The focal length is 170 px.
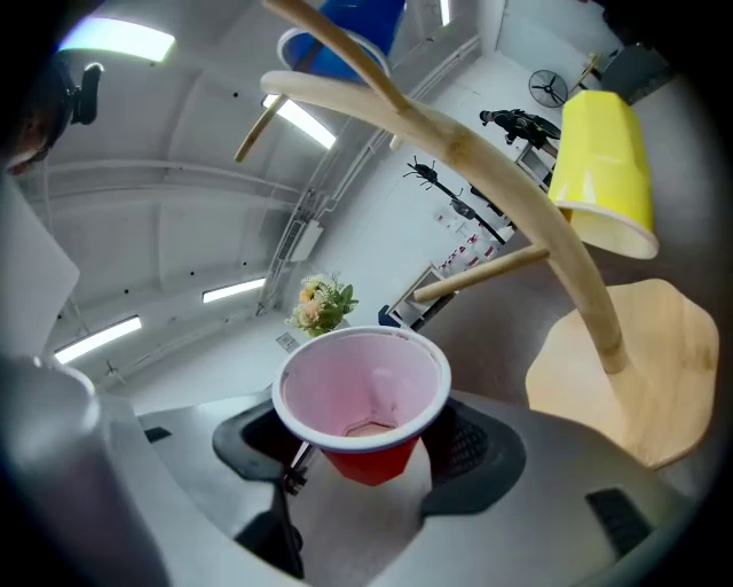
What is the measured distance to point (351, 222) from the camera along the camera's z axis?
3257 millimetres

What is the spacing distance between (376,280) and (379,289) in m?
0.20

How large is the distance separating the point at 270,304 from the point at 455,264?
427.4cm

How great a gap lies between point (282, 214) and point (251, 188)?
0.86 meters

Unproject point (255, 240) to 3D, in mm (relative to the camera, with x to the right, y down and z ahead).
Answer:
(-2034, -1122, 2790)

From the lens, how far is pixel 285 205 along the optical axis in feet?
8.60

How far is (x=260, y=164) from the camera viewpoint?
1917 millimetres

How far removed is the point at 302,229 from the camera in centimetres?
292.1

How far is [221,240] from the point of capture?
2171 mm

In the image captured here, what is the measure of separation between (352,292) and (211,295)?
8.678 ft

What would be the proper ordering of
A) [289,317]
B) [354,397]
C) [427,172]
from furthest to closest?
[289,317], [427,172], [354,397]

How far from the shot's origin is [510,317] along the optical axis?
21.1 cm

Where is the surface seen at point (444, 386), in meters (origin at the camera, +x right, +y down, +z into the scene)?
(0.031, 0.034, 0.060)

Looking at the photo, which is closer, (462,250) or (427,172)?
(427,172)

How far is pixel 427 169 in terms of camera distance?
1669 mm

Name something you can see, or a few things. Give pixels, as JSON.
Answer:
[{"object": "tree", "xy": [491, 171]}, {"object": "red cup", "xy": [364, 407]}]

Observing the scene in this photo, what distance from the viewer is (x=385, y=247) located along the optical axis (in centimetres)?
315.7

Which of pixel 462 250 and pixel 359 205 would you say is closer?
pixel 462 250
